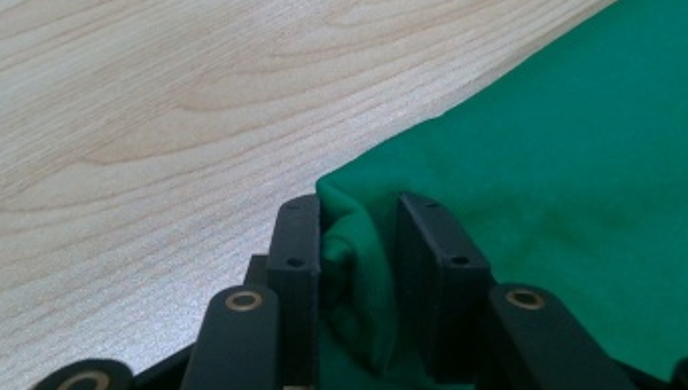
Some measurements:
I'm trying to figure out if the cloth at column 594, row 167 or pixel column 214, row 326 is closer to the camera. Which?

Pixel column 214, row 326

How far does pixel column 216, row 49 lie from the point of view of this shot?

Approximately 0.131 metres

What depth does the camera see pixel column 282, row 344 at?

Approximately 0.070 metres

How far does pixel column 435, row 123 lie from the point of view of this shot?

Approximately 0.120 metres

Which object has the greater depth, pixel column 421, row 31 or pixel column 397, row 238?

Pixel column 421, row 31

Would you say pixel column 292, row 216 sits under 0.05 metres away from the camera? True or false?

False

